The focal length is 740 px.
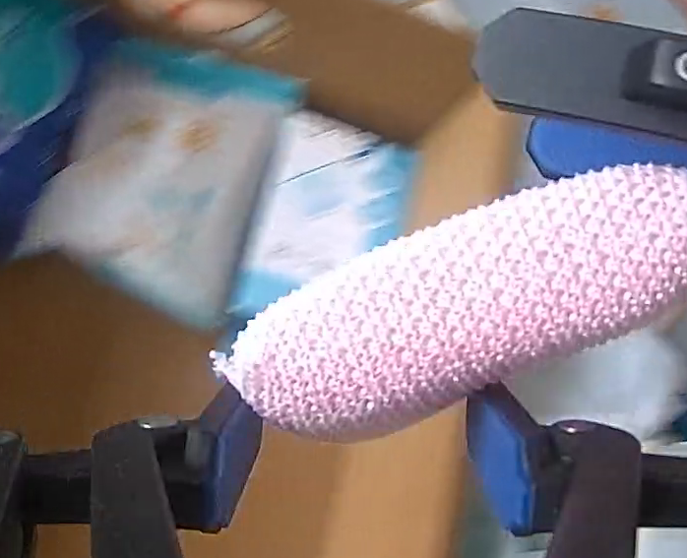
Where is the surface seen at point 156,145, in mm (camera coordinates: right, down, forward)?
(-89, -62, 338)

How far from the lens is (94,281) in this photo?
343mm

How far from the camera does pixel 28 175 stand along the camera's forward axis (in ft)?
1.018

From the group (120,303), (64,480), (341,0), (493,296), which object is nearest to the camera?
(64,480)

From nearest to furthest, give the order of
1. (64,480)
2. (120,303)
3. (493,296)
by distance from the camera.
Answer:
1. (64,480)
2. (493,296)
3. (120,303)

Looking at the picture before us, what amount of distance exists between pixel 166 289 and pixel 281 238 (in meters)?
0.062

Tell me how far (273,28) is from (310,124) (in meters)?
0.060

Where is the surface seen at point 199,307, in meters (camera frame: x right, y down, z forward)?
(-0.065, 0.013, 0.331)

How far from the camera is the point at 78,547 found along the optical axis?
30.7cm

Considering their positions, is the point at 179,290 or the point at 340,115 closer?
the point at 179,290

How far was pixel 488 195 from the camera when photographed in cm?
29.2

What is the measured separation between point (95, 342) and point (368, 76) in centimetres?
18.3

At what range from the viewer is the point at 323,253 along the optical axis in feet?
1.177

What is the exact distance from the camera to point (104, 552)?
72 mm

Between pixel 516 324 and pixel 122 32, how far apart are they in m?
0.308

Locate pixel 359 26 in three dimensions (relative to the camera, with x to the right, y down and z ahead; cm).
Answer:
(0.7, -11.3, 31.8)

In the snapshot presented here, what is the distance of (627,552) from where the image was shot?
0.232ft

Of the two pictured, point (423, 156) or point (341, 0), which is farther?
point (423, 156)

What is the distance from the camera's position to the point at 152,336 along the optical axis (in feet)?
1.136

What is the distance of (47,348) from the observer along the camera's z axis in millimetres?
328

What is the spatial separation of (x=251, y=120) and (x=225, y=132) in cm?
1.6

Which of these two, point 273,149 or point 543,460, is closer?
point 543,460

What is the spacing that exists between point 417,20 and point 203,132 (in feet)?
0.385
